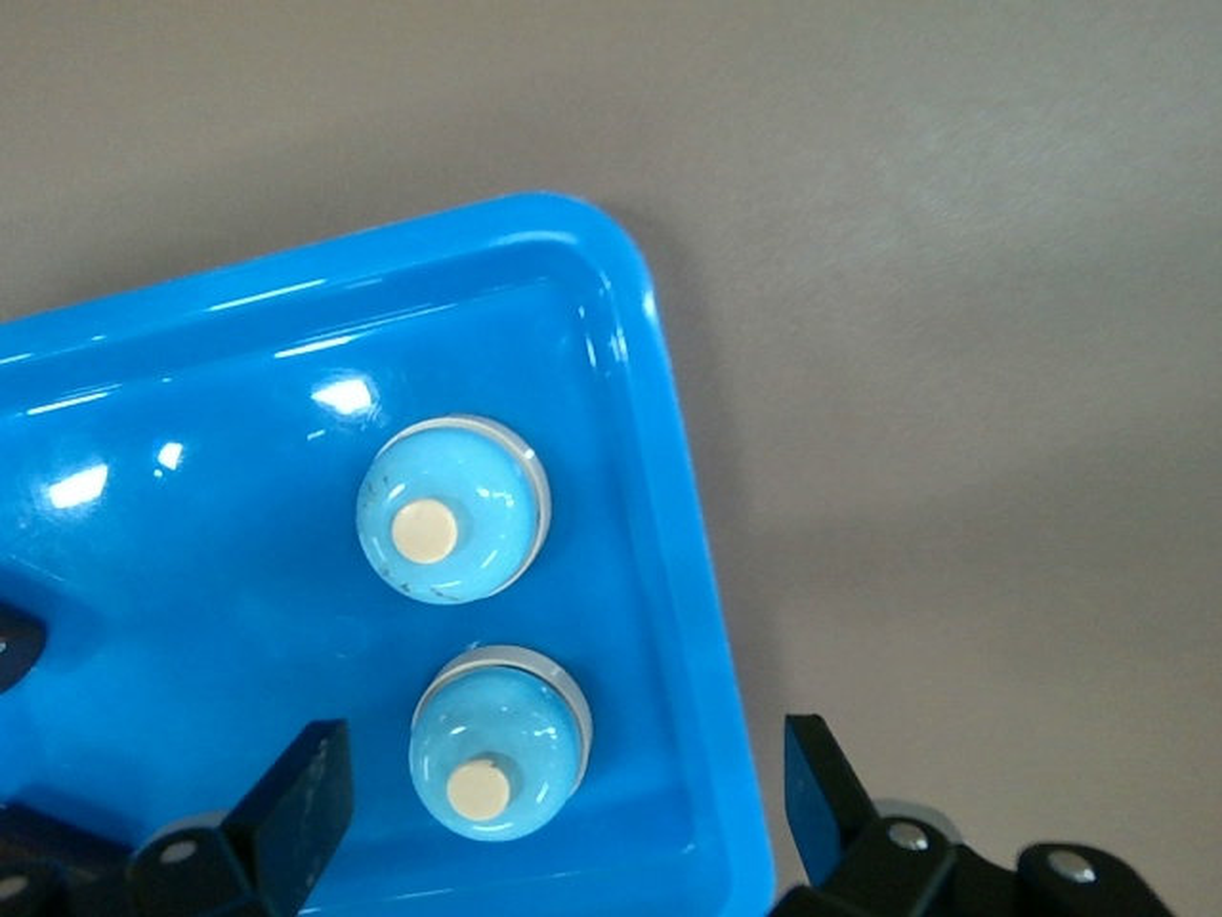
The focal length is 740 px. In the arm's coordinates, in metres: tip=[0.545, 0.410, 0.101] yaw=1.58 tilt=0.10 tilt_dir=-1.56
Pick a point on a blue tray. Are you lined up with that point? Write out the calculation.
Blue tray: at (197, 421)
Going straight down, the gripper lands at: (611, 596)
Gap right in the picture ≈ -0.148 m
Gap up in the picture ≈ 0.064 m
Picture right, in the arm's axes = (cos(yaw), sin(yaw)) = (cos(1.58), sin(1.58)) = (-0.009, 1.000)
Picture up, in the arm's axes = (-sin(yaw), cos(yaw)) = (-1.000, -0.009)
Move = gap right × picture right + gap up × picture up = -0.148 × (-0.009, 1.000) + 0.064 × (-1.000, -0.009) = (-0.063, -0.149) m
New position = tip + move = (0.545, 0.410) + (-0.063, -0.149) = (0.482, 0.261) m
Distance to move = √((-0.063)² + (-0.149)²) = 0.162 m
Lined up (within 0.02 m)? 0.162 ≥ 0.02, so no
